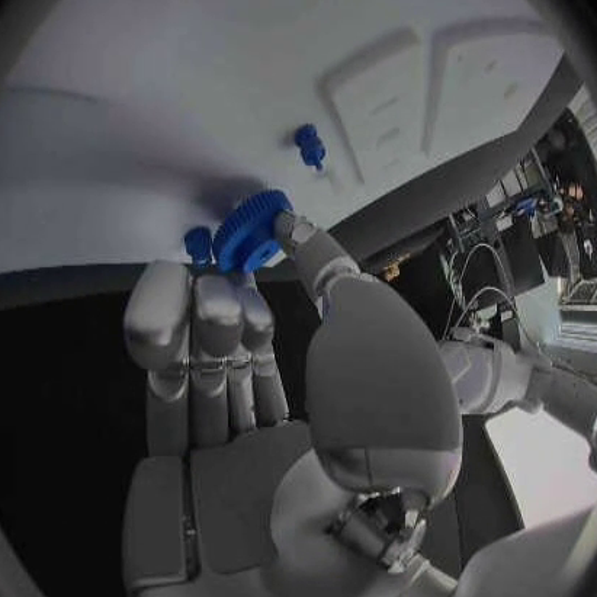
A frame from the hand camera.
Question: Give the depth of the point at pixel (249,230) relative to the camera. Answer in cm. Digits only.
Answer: 11.2

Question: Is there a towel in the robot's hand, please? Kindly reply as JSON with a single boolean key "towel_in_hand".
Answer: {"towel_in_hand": false}

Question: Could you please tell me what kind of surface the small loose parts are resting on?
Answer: A pale, smooth surface with molded ridges

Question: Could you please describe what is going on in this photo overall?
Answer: A grey robotic hand is holding a blue toothed gear between its thumb and fingers, next to a pale surface with other small blue parts nearby. In the background on the right there are cables, equipment and a person in what looks like a workshop or lab.

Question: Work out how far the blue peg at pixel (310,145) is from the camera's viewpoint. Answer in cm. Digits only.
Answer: 9.5

